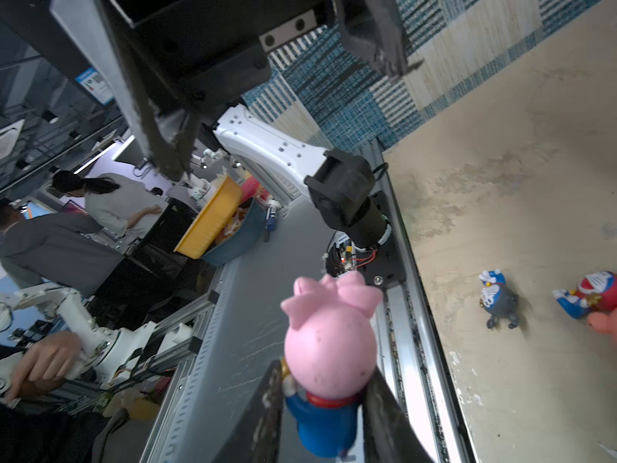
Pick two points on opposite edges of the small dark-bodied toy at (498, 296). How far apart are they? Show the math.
Actual size ≈ 4.4 cm
Edge pixels: (498, 269), (499, 318)
Size in pixels = √((499 − 498)² + (318 − 269)²) = 49 px
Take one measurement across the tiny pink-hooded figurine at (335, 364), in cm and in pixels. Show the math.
Actual size ≈ 2.7 cm
Edge pixels: (284, 359), (374, 368)
Size in pixels = √((374 − 284)² + (368 − 359)²) = 90 px
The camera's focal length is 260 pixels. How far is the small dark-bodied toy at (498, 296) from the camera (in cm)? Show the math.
Distance = focal length × actual size ÷ size in pixels = 260 × 4.4 ÷ 49 = 23.3 cm
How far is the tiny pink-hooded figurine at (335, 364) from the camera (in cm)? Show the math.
Distance = focal length × actual size ÷ size in pixels = 260 × 2.7 ÷ 90 = 7.8 cm
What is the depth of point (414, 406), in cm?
26.0
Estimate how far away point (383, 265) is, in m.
0.380
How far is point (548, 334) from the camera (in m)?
0.224
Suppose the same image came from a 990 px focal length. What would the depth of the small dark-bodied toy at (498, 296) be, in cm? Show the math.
Distance = focal length × actual size ÷ size in pixels = 990 × 4.4 ÷ 49 = 88.9 cm
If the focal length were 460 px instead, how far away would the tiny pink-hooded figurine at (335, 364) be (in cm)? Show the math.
Distance = focal length × actual size ÷ size in pixels = 460 × 2.7 ÷ 90 = 13.8 cm
